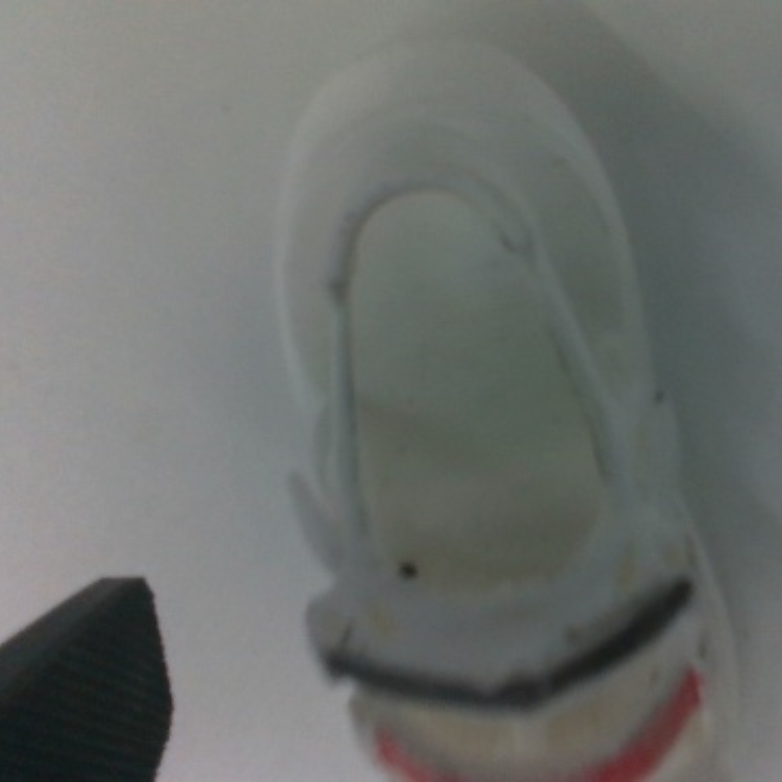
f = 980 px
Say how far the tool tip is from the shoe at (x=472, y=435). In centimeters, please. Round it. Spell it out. Four centimetres
